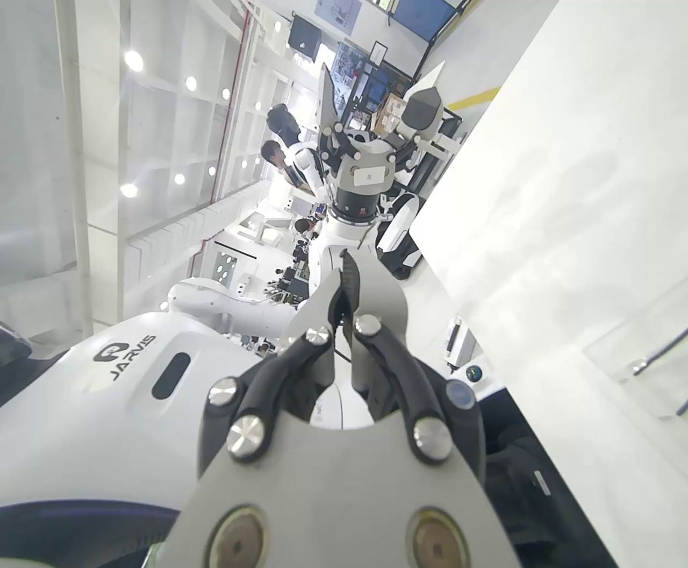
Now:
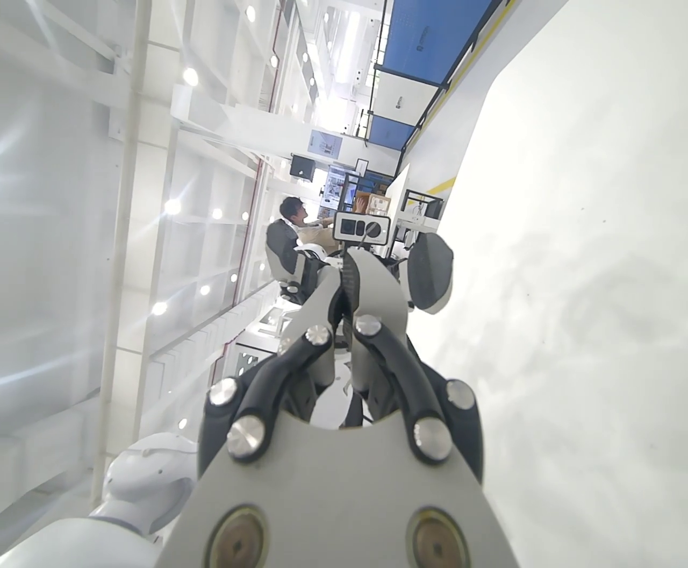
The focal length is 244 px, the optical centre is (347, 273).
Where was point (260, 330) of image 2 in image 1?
[240, 233]
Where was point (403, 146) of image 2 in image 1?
[433, 36]
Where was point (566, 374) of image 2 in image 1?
[539, 244]
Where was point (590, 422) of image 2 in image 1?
[544, 267]
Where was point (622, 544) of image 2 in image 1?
[540, 320]
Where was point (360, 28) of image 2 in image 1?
out of view
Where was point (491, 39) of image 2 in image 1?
out of view
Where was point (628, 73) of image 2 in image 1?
out of view
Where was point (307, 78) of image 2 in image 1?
out of view
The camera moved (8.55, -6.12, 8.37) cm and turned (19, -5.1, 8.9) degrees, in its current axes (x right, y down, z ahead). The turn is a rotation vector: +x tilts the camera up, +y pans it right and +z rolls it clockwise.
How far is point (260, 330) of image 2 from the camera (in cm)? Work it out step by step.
Same point in image 1: (240, 233)
Lens distortion: small
With the camera's turn undone = (240, 233) rotated by (-19, 5.1, -8.9) degrees = (265, 329)
Shift in x = 265 - 260 = 5 px, too small to triangulate
Depth ≈ 607.5 cm
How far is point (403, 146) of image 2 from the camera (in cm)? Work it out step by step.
Same point in image 1: (433, 36)
Lens distortion: small
With the camera's turn undone = (433, 36) rotated by (-19, 5.1, -8.9) degrees = (411, 146)
Shift in x = 411 - 403 = 8 px, too small to triangulate
Depth ≈ 443.4 cm
